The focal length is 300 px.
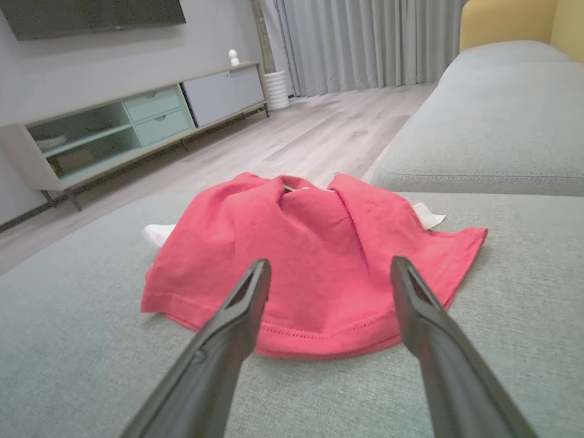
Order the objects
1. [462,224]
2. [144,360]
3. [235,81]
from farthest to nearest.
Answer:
[235,81] > [462,224] > [144,360]

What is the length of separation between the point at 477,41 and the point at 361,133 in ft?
3.83

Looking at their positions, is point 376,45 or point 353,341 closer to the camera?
point 353,341

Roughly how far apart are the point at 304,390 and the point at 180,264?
14.0 centimetres

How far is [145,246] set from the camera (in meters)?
0.39

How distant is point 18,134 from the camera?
1625 millimetres

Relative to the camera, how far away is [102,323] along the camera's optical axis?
0.28 metres

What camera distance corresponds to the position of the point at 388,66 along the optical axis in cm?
323.8

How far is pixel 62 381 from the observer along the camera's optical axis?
0.23 metres

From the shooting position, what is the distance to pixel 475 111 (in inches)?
24.93

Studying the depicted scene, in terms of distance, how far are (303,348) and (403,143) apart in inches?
21.36

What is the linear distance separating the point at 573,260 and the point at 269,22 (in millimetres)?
3875

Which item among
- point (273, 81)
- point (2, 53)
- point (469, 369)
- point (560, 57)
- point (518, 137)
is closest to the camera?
point (469, 369)

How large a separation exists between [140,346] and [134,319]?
0.120 feet

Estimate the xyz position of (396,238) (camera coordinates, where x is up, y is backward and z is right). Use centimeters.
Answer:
(-1.6, -22.9, 8.2)

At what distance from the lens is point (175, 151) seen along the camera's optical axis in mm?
2594

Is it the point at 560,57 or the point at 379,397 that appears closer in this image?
the point at 379,397

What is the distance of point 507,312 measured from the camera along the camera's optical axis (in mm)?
175

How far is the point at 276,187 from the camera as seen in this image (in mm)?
248

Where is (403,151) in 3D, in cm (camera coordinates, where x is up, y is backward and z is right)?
(13.1, -57.6, 21.8)

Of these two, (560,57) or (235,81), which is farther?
(235,81)

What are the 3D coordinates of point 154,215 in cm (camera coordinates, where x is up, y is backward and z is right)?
(0.5, -48.2, -20.7)

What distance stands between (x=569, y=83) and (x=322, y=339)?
3.256 feet
